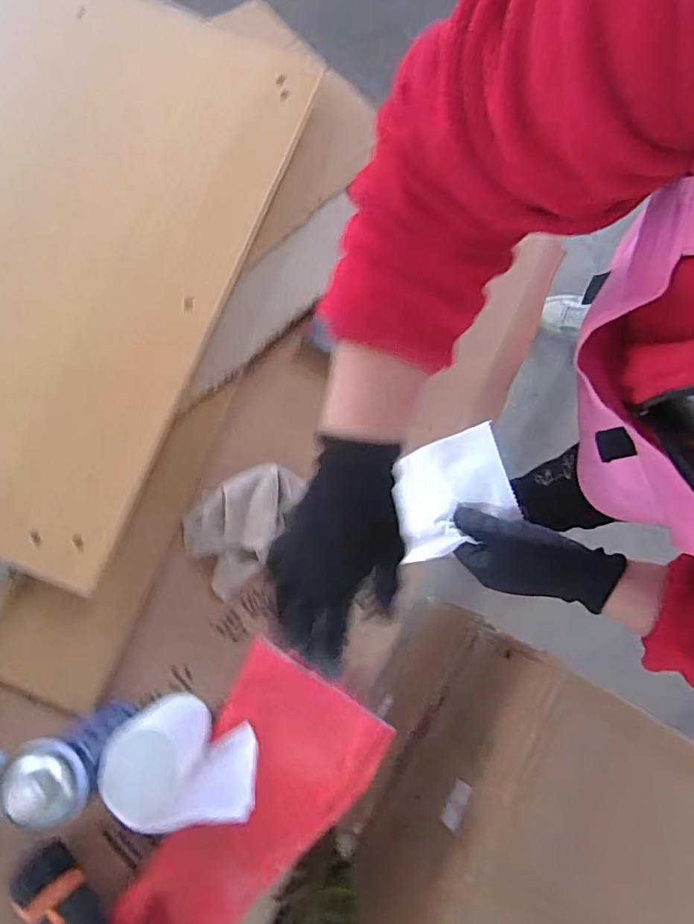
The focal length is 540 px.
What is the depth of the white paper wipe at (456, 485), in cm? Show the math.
Edges: (397, 516), (508, 478)
True size ~ 10.6 cm
Apparent size = sqrt((508 - 397)**2 + (516 - 478)**2) = 117 px
Distance = focal length * true size / apparent size = 540 * 10.6 / 117 = 48.9 cm
